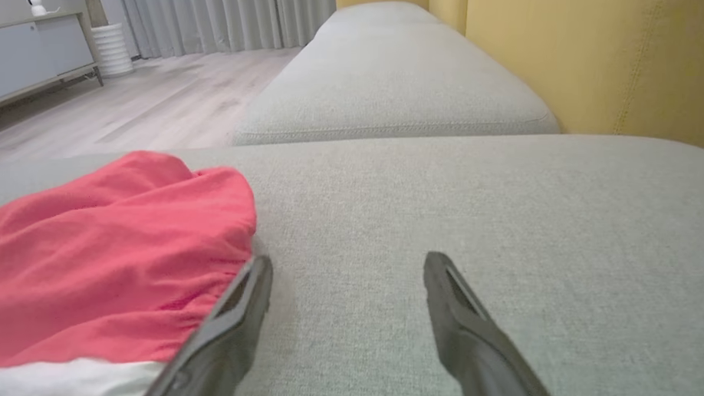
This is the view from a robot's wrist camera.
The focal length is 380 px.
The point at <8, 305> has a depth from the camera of 0.2 meters.
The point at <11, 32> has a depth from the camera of 2.0 meters.
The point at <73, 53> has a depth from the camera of 2.5 meters.
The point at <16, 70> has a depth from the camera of 2.0 meters.
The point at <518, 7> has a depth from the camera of 0.9 meters.
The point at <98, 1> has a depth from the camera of 2.9 meters.
